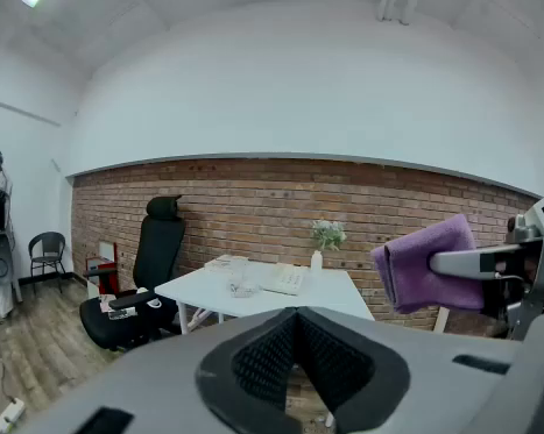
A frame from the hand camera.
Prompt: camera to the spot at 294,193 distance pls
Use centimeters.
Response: 109.8 cm.

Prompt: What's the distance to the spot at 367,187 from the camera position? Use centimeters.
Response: 99.5 cm.

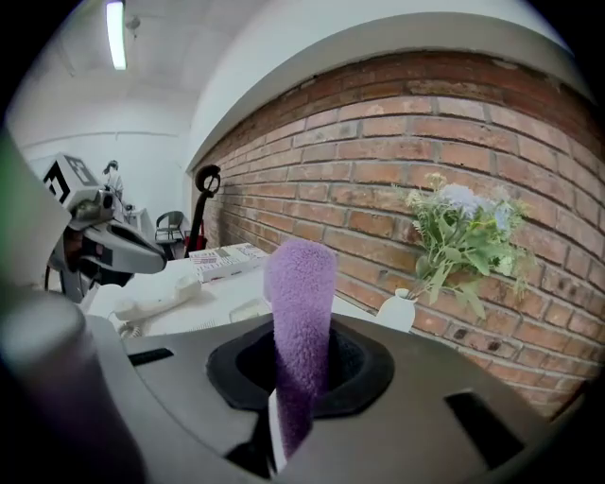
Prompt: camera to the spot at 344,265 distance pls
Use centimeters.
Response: 36.8 cm.

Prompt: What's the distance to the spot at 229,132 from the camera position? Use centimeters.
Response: 83.1 cm.

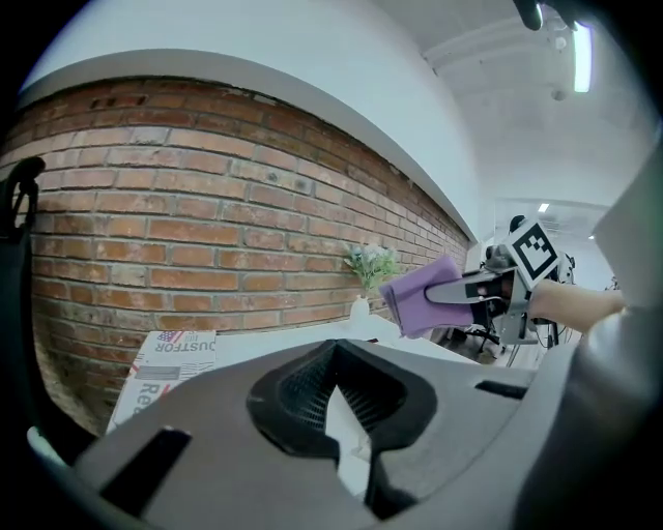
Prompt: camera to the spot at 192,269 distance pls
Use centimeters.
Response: 30.8 cm.

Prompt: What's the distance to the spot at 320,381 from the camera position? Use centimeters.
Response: 8.3 cm.

